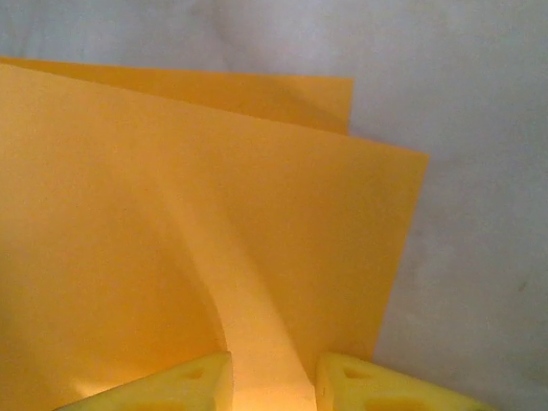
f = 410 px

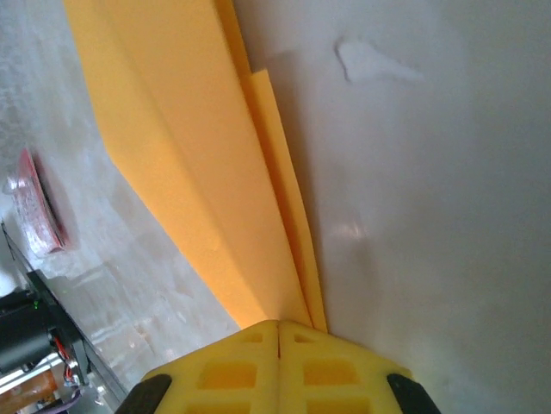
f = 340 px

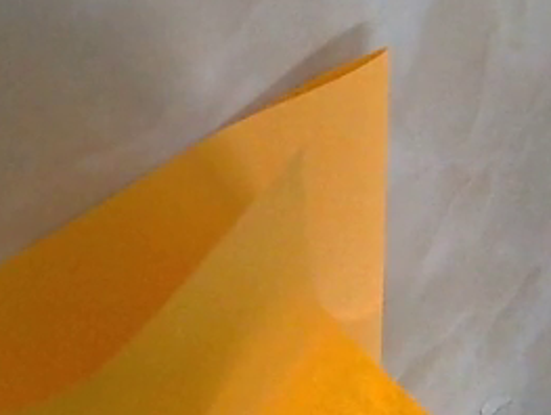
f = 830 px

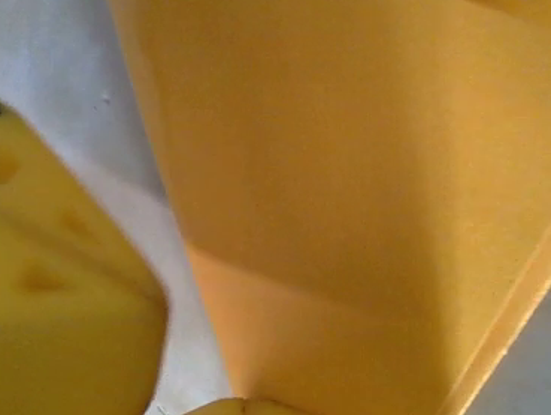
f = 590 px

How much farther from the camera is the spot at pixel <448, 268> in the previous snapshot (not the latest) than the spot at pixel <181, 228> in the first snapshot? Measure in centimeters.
3.1 cm
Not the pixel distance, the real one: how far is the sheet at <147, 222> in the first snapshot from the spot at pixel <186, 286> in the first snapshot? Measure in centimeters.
Around 1.8 cm
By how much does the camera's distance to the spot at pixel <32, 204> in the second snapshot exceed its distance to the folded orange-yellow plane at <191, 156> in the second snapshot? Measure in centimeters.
Around 17.5 cm
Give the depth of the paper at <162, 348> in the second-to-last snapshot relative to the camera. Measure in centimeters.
Around 7.5 cm
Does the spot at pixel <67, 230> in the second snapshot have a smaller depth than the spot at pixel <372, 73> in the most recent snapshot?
No
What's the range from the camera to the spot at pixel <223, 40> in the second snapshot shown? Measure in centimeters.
Around 7.2 cm
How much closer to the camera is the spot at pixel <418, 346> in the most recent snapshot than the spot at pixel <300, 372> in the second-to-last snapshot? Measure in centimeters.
2.7 cm
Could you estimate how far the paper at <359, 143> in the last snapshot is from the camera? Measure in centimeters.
Around 6.9 cm
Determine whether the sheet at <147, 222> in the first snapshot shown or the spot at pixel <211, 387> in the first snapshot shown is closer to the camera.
The spot at pixel <211, 387> in the first snapshot shown
